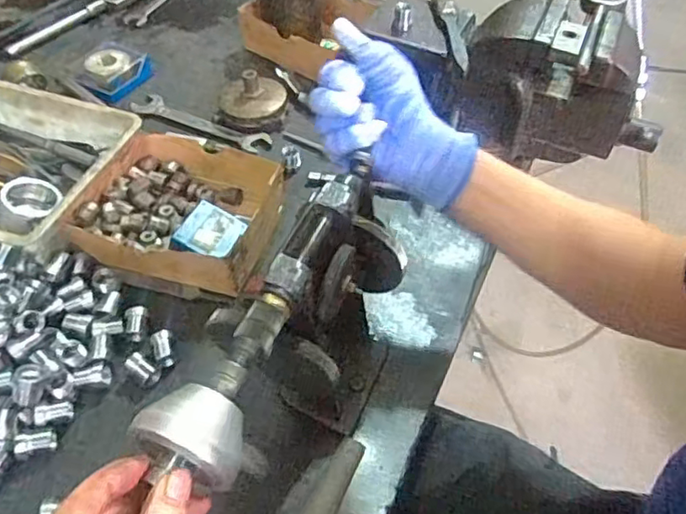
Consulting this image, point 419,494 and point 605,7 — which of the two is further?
point 605,7

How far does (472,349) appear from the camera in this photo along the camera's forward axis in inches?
47.28

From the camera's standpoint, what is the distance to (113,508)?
0.281 m

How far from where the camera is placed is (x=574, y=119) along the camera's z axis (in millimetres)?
614

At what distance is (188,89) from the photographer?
2.423 feet

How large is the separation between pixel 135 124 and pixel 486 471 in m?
0.456

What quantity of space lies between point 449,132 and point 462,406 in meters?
0.794

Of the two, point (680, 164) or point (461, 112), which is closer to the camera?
point (461, 112)

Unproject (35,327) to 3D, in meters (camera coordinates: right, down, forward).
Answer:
(-0.242, 0.053, 0.503)

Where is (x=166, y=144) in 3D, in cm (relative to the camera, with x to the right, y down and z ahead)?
(-17.5, -11.4, 61.2)

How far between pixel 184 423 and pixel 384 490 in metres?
0.210

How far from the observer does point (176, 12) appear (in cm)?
85.8

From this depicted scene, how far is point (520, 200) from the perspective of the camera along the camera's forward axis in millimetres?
449

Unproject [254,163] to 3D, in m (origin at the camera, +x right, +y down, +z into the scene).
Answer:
(-0.084, -0.091, 0.586)

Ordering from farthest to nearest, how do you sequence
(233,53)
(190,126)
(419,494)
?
(233,53)
(190,126)
(419,494)

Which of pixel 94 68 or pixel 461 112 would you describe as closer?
pixel 461 112

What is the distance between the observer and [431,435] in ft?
1.889

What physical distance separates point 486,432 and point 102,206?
0.419 meters

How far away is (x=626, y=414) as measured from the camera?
1.091m

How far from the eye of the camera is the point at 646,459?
3.486 feet

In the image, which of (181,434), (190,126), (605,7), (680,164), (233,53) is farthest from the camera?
(680,164)

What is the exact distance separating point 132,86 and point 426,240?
1.339 feet

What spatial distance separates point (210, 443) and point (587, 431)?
0.980m
